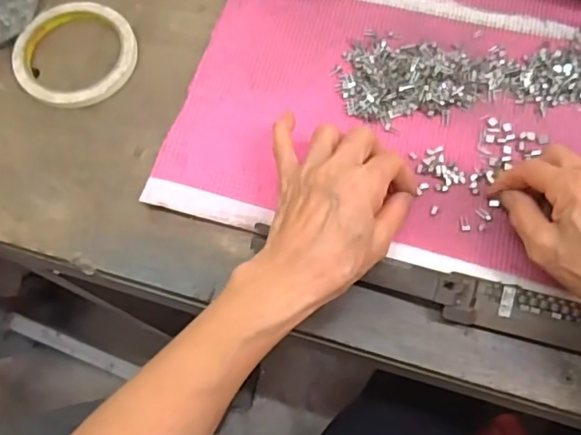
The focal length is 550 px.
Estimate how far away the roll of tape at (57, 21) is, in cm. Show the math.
Edges: (11, 55), (138, 55)
True span ≈ 10.5 cm
Apparent span = 138 − 11 = 127 px
Depth = focal length × true span ÷ apparent span = 550 × 10.5 ÷ 127 = 45.5 cm
